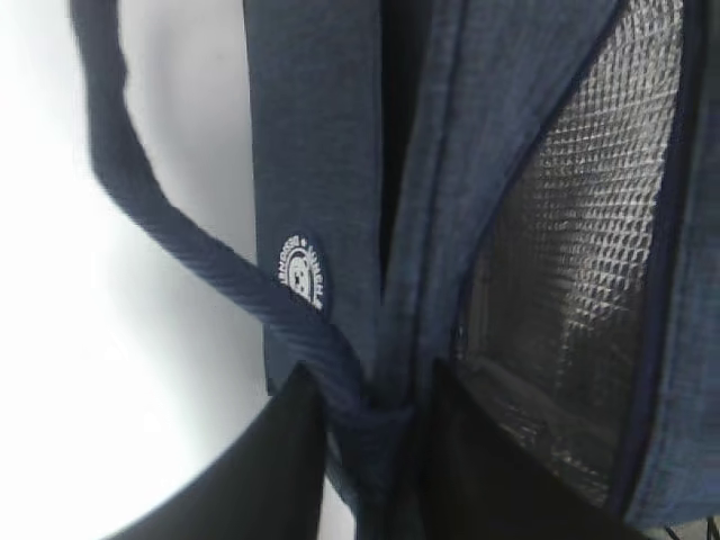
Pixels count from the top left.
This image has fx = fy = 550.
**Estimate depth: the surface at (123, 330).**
26 cm

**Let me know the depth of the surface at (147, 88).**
25 cm

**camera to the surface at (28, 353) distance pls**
25 cm

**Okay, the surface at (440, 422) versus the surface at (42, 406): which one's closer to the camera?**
The surface at (440, 422)

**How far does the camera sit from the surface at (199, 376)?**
27 cm

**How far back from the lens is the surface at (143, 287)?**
26 cm

